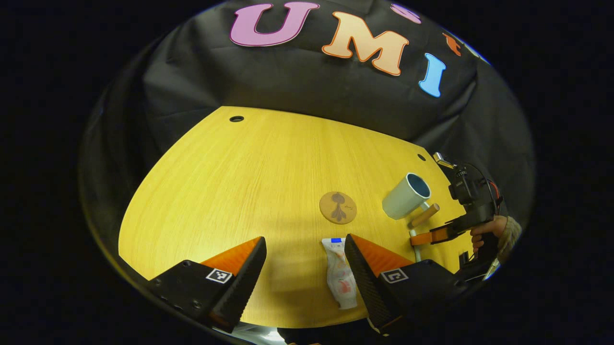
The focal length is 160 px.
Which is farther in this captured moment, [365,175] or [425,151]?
[425,151]

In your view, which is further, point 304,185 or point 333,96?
point 333,96

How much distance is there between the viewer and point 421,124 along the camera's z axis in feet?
1.91

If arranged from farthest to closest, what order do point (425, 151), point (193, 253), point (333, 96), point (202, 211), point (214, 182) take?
point (425, 151) → point (333, 96) → point (214, 182) → point (202, 211) → point (193, 253)

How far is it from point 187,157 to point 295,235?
33.5cm

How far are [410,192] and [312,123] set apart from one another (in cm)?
45.7

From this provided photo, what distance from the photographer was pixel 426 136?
629 millimetres

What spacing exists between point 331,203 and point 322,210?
30 mm

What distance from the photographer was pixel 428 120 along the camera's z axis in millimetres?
552

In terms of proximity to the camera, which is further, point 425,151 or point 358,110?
point 425,151

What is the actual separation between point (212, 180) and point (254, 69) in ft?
1.59

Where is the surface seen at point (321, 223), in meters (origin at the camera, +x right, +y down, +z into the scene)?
(0.026, 0.098, 0.269)

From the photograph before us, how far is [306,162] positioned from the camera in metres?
0.39

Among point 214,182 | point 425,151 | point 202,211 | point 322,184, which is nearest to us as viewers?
point 202,211

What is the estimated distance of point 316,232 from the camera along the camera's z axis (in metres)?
0.25

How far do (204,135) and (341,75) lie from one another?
0.53 metres

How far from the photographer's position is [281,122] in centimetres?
52.4

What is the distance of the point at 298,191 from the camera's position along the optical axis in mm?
313

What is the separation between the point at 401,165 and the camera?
492mm

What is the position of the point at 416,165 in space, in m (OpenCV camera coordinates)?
(0.461, -0.053, 0.531)

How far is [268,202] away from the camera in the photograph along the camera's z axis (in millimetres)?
277

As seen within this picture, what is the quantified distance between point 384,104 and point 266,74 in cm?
50.1

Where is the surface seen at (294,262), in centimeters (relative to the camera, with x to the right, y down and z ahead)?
(-2.1, 15.3, 20.2)
